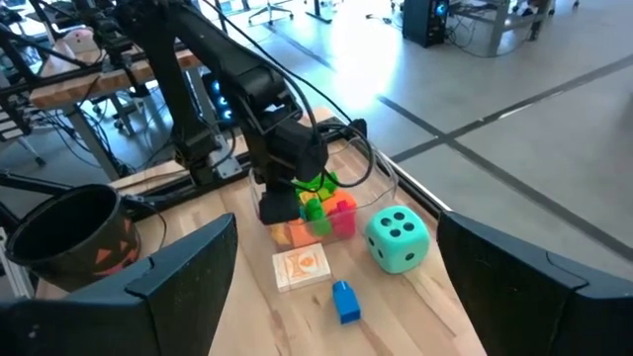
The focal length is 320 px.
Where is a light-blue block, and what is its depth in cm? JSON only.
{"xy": [397, 231], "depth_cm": 51.4}
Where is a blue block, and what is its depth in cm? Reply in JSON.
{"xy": [346, 302], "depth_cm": 48.2}
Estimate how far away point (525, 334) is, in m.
0.070
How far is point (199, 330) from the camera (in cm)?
7.8
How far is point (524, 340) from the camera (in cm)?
7.0
